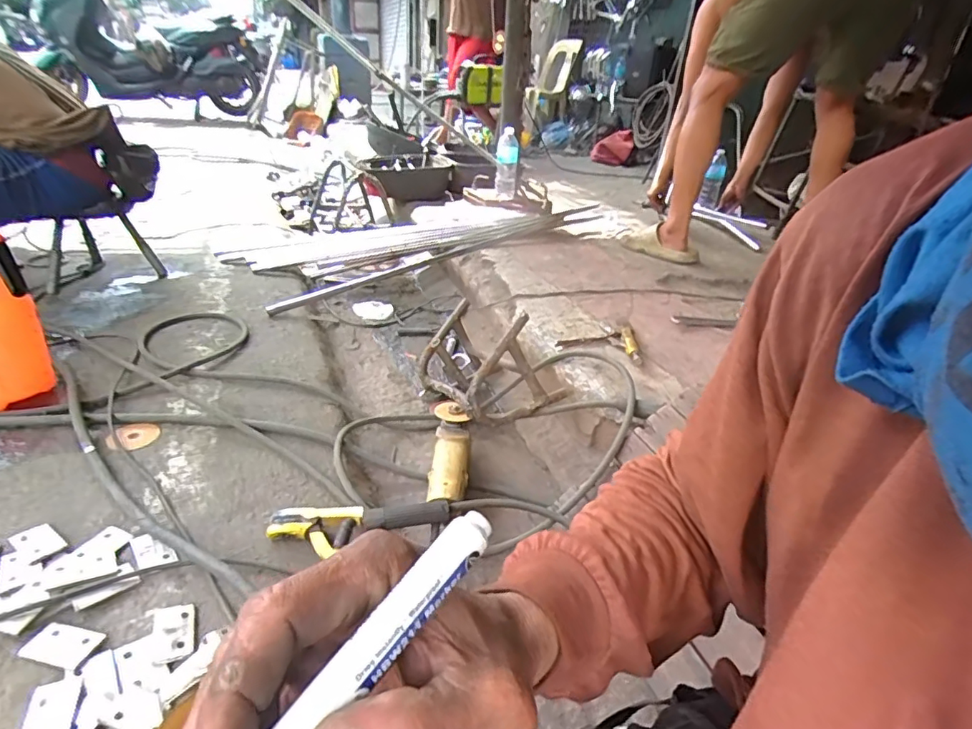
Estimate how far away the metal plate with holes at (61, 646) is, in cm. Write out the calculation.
Endpoints: (17, 654), (106, 635)
Physical size ≈ 9.7 cm
Apparent size = √((106 − 17)² + (654 − 635)²) = 91 px
Focal length ≈ 520 px
Depth = focal length × physical size / apparent size = 520 × 9.7 / 91 = 55.4 cm
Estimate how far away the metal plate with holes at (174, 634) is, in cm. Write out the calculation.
Endpoints: (174, 606), (174, 662)
Physical size ≈ 6.3 cm
Apparent size = 662 − 606 = 56 px
Depth = focal length × physical size / apparent size = 520 × 6.3 / 56 = 58.5 cm
